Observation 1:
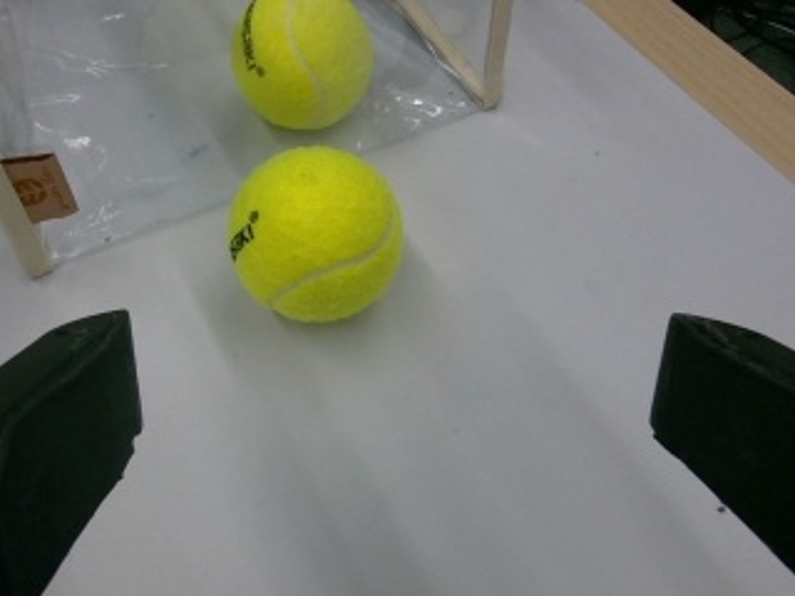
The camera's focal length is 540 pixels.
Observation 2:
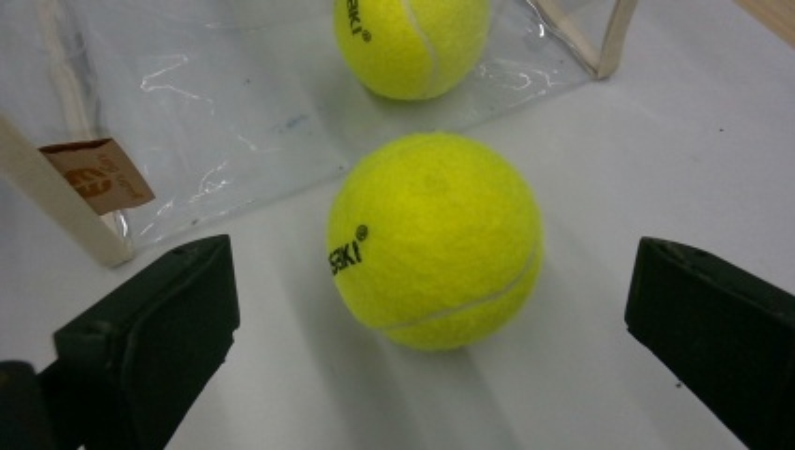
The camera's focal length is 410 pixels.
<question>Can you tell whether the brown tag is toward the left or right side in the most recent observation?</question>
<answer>left</answer>
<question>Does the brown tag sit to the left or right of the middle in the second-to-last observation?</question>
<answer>left</answer>
